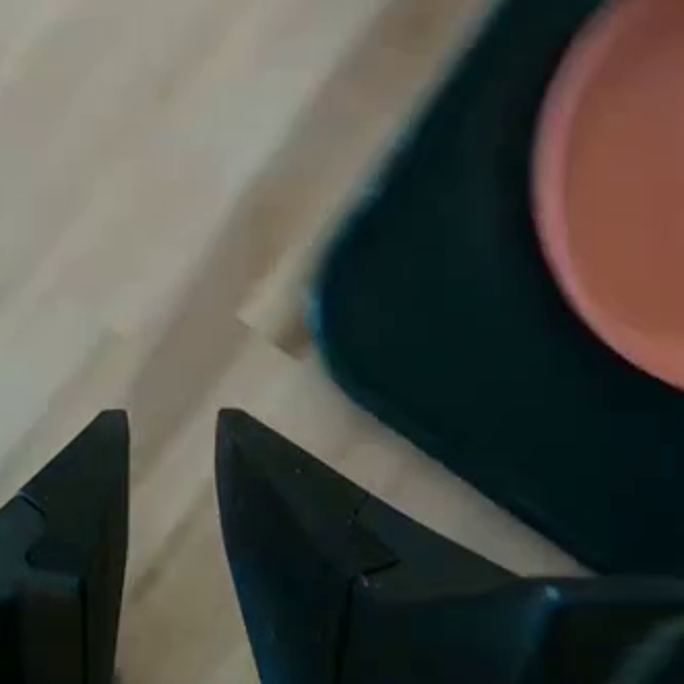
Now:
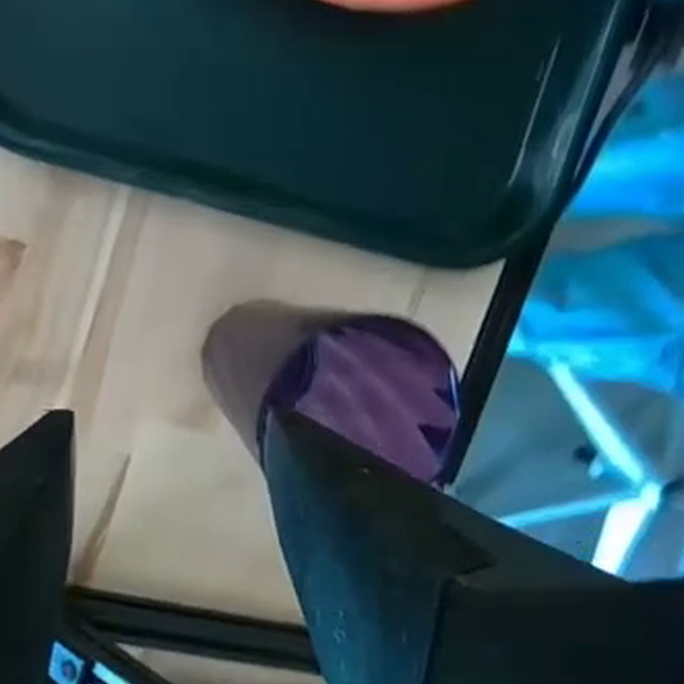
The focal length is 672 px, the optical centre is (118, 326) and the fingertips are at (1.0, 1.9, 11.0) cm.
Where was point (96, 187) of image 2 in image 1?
[386, 434]
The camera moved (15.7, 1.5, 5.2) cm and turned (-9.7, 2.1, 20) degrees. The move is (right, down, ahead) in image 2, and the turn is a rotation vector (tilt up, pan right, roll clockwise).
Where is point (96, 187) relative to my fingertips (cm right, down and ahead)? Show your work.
Same point in image 1: (386, 434)
Lens distortion: small
Corrected for the turn = (386, 434) rotated by (9.7, -2.1, -20) degrees = (359, 229)
Disparity in x = 359 − 96 = 263 px
Pixels from centre = 359 − 118 = 241 px
Depth = (focal length × move right − pixels from centre × move ahead) / disparity = (672 × 15.7 − 241 × 5.2) / 263 = (10550.4 − 1253.2) / 263 = 9297.2 / 263 = 35.4 cm
Right of the camera = (x − centre x) × depth / focal length = (96 − 118) × 35.4 / 672 = -1.2 cm
Down from the camera = (y − centre y) × depth / focal length = (187 − 326) × 35.4 / 672 = -7.3 cm
From the fingertips = (right, down, depth) − fingertips = (-1.2, -7.3, 35.4) − (1.0, 1.9, 11.0) = (-2.2, -9.2, 24.4) cm
Between the fingers? no
